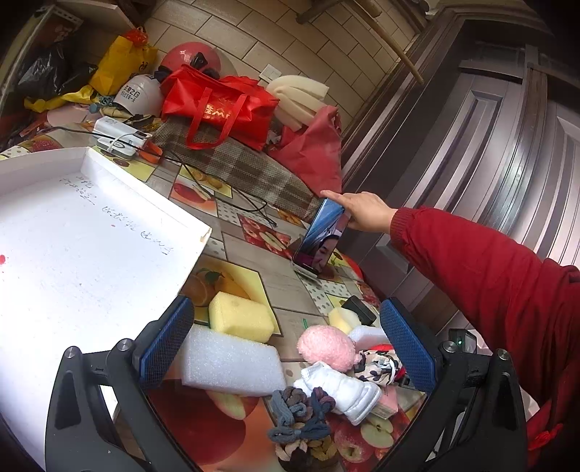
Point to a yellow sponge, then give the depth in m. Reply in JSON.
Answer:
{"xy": [240, 316], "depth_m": 0.193}

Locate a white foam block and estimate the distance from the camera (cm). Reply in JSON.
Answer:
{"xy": [232, 365], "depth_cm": 15.1}

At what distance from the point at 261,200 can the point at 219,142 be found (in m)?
0.224

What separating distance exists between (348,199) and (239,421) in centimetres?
41.5

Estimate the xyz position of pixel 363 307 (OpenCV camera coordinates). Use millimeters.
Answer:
(141, 129, 380)

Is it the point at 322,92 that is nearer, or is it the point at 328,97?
the point at 322,92

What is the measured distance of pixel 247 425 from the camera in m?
0.124

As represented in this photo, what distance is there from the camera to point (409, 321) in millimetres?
83

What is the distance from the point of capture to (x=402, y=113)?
0.810 meters

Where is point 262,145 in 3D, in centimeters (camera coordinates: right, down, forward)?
(-8.5, -33.3, 75.7)

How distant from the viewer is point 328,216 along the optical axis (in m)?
0.451

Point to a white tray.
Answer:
(79,250)

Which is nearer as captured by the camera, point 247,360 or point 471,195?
point 247,360

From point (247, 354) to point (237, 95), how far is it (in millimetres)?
713

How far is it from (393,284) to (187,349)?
833mm

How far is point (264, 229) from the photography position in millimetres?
519

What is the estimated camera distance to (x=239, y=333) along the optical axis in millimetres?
184

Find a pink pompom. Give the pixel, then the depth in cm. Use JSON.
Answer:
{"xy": [326, 346], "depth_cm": 21.8}

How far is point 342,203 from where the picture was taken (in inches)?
17.43

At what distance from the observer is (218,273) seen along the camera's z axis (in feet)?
0.902

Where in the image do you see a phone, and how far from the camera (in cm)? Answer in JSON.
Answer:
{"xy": [321, 238], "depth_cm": 45.1}

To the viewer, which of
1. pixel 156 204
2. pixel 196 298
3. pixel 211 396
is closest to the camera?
pixel 211 396
